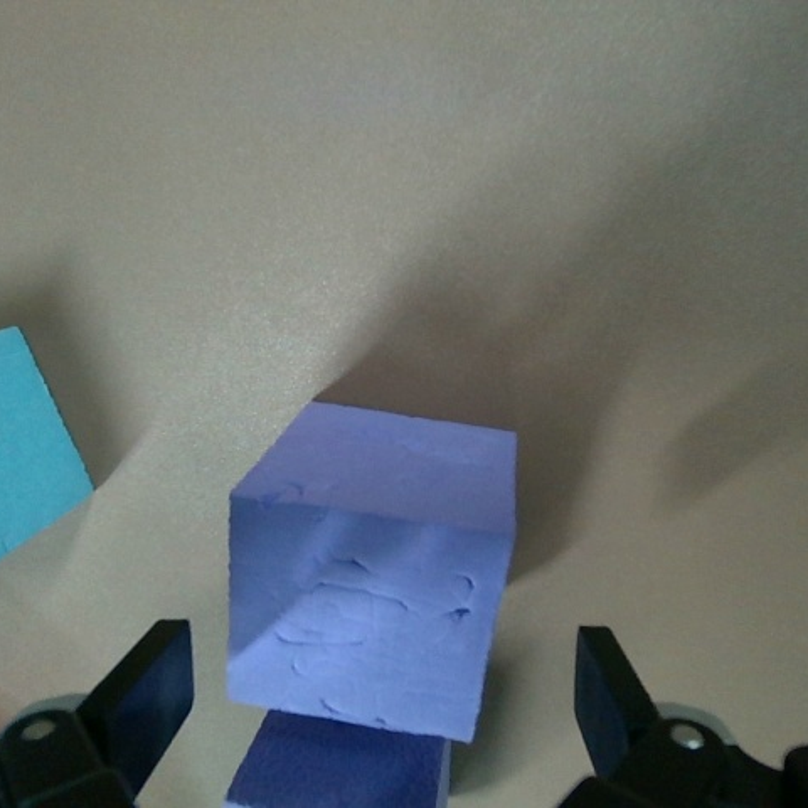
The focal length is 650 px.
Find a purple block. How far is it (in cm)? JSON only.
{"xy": [374, 517], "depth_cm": 14.0}
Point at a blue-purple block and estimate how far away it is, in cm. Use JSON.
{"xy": [307, 761], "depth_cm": 19.1}
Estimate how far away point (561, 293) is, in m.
0.18
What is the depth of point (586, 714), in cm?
14.0
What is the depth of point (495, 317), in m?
0.18
